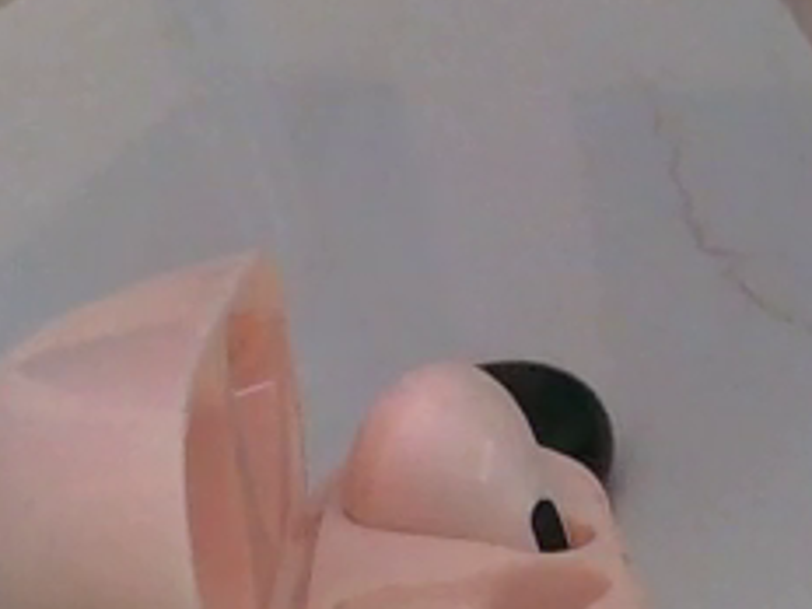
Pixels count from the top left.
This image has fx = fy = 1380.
Which would turn out longer in real life, the lid or the small pink earbud?
1. the lid 2. the small pink earbud
Answer: 1
Keeping the lid where it is, which way must the small pink earbud be moved to reach it, right or left?
1. left 2. right
Answer: 1
